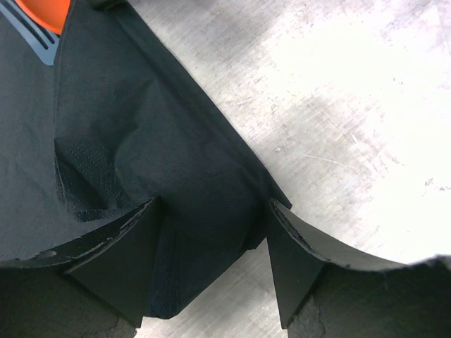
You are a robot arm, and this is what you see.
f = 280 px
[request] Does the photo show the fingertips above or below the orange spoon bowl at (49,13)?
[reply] The fingertips appear below the orange spoon bowl at (49,13) in the photo.
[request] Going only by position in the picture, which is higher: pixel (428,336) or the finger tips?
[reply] The finger tips are higher in the picture.
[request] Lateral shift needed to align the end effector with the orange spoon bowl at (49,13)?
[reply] For the orange spoon bowl: 8.7 centimetres left.
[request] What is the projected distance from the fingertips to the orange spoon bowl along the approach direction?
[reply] 7.2 centimetres forward.
